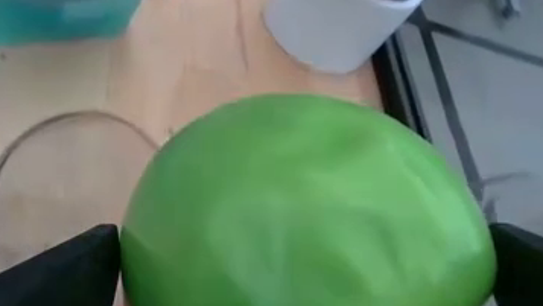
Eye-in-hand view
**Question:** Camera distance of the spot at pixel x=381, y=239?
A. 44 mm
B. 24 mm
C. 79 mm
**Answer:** C. 79 mm

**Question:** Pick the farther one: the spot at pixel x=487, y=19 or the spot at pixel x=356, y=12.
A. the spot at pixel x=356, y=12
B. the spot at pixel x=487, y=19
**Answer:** B. the spot at pixel x=487, y=19

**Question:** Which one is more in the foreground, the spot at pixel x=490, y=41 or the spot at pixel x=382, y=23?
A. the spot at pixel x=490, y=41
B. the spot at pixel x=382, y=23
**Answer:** B. the spot at pixel x=382, y=23

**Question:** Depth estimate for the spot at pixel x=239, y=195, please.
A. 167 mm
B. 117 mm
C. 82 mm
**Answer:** C. 82 mm

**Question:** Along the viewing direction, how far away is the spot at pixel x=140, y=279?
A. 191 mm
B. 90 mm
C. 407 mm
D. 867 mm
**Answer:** B. 90 mm

